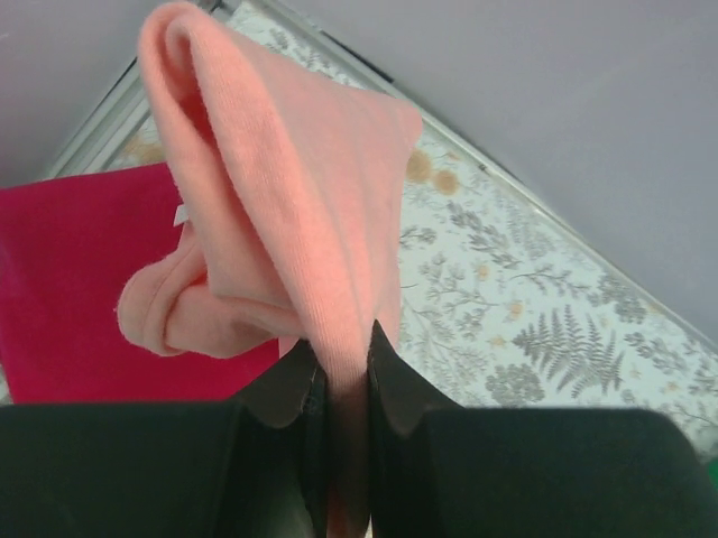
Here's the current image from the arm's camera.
Quick one: point 662,112 nearer the lens than point 357,438?
Answer: no
Point 252,138 — depth?
Answer: approximately 0.111 metres
Tell me the distance from the camera to point 430,101.
Answer: approximately 0.473 metres
Give me the range from the camera to point 447,182.
Answer: approximately 0.482 metres
